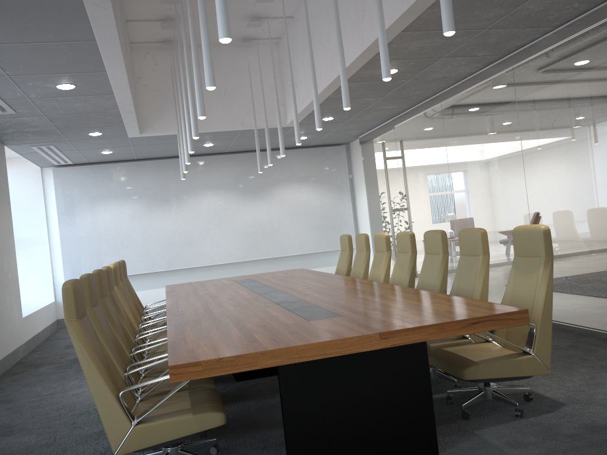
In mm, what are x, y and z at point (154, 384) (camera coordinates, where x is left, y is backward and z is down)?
(1116, -4410, 1178)

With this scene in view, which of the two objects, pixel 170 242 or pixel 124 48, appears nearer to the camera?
pixel 124 48

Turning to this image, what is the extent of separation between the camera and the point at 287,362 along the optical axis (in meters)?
3.45

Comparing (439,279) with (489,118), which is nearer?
(439,279)

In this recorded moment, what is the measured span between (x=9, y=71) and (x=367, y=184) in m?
8.49

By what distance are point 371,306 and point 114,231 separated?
30.8ft

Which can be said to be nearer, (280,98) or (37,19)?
(37,19)

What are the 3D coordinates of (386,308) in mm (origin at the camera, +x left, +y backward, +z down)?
(-637, -4518, 624)

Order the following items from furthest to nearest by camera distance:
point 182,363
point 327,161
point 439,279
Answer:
point 327,161 → point 439,279 → point 182,363

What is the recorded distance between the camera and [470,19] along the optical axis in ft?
19.5

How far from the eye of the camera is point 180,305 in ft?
20.7

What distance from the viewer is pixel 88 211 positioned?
501 inches

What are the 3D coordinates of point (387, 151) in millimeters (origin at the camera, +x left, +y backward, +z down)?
(-1703, -11867, -1534)

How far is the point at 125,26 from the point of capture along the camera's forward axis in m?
8.10

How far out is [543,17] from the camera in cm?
613

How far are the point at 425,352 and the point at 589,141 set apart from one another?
3.81m

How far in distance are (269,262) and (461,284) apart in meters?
8.51

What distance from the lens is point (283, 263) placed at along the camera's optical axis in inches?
547

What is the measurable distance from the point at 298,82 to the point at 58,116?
12.2 ft

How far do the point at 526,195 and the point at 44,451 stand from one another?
611cm

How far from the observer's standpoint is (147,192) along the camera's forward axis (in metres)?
13.0

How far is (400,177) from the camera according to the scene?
1140 cm

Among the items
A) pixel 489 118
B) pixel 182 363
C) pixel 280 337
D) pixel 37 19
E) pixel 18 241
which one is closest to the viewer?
pixel 182 363
